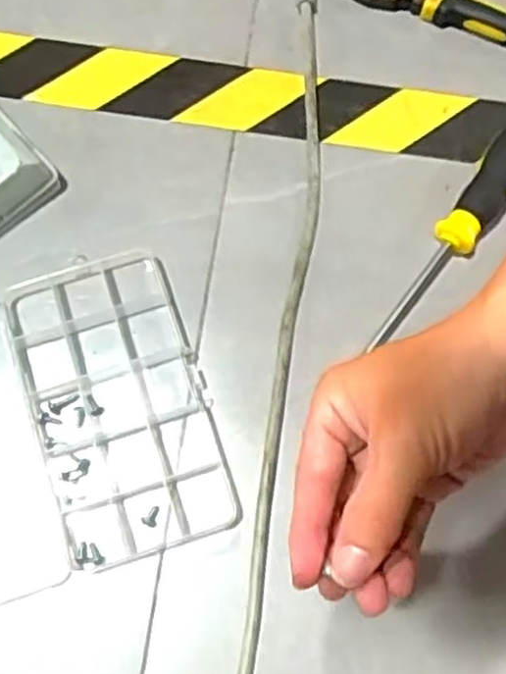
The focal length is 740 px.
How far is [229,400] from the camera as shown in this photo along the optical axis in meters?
0.436

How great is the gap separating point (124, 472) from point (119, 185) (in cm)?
18.2

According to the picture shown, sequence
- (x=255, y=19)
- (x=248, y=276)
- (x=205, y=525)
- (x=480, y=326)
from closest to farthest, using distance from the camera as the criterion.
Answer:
(x=480, y=326) < (x=205, y=525) < (x=248, y=276) < (x=255, y=19)

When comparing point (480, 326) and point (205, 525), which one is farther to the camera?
point (205, 525)

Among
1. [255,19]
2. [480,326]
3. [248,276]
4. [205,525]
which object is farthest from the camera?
[255,19]

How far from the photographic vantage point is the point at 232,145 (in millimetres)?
478

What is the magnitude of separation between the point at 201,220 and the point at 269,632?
0.247 meters

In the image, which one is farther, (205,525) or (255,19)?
(255,19)

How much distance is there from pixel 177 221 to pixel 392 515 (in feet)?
0.831

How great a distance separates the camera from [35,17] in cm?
49.5

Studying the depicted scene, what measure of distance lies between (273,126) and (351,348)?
159 millimetres

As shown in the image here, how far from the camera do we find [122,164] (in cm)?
47.3

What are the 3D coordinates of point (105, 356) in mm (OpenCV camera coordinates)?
(-88, 12, 438)

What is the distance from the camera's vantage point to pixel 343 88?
0.495 metres

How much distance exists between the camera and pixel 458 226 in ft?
1.476

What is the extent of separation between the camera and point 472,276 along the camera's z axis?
46.5cm

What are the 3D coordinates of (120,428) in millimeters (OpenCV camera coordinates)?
(-78, 53, 430)

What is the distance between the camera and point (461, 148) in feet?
1.576

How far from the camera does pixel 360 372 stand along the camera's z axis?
299 mm

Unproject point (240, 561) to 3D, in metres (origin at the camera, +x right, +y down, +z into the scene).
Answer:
(-0.007, 0.125, 0.414)

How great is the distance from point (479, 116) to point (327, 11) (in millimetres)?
127

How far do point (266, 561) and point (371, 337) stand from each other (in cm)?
14.3
